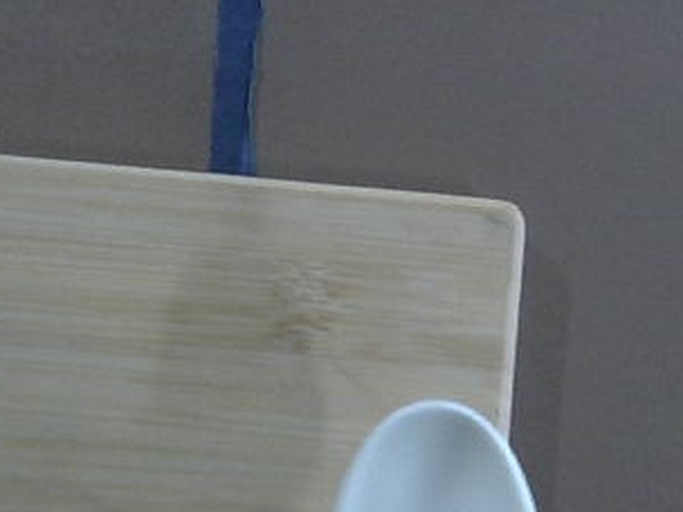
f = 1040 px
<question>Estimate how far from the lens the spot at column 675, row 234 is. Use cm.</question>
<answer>23.0 centimeters.</answer>
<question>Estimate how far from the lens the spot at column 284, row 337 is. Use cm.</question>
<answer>20.9 centimeters.</answer>
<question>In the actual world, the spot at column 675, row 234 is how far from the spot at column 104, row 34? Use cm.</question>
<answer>13.1 centimeters.</answer>
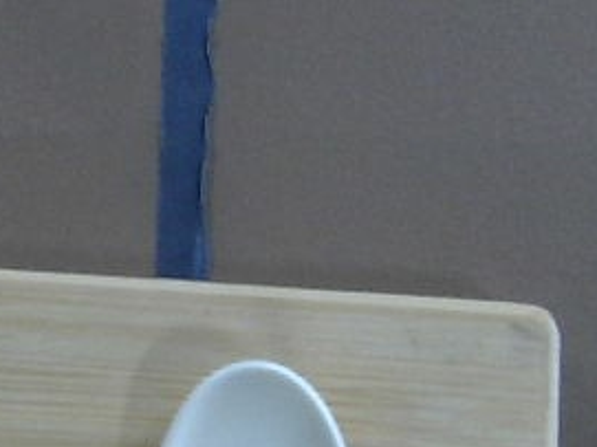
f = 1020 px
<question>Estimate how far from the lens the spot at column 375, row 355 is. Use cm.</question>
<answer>16.6 centimeters.</answer>
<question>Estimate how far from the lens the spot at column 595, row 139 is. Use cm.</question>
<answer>19.4 centimeters.</answer>
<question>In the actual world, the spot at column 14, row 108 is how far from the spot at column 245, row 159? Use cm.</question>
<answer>4.3 centimeters.</answer>
